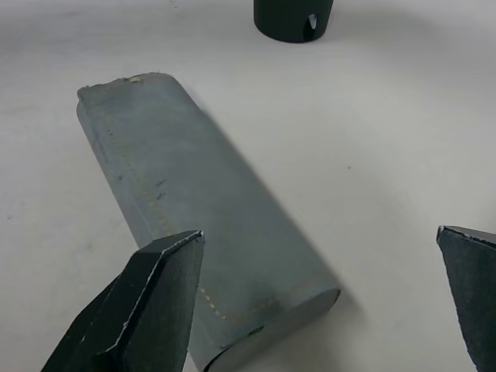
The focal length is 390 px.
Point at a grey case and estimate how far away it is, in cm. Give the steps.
Pixel: (178, 178)
Opposite edges: (136, 239), (257, 179)
Span in the image = √((257 - 136)² + (239 - 179)²) = 135 px
True span ≈ 5.3 cm
Depth = focal length · true span / span in the image = 390 · 5.3 / 135 = 15.3 cm
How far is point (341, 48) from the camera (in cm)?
27.8
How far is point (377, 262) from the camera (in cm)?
16.6
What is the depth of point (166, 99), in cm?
18.3
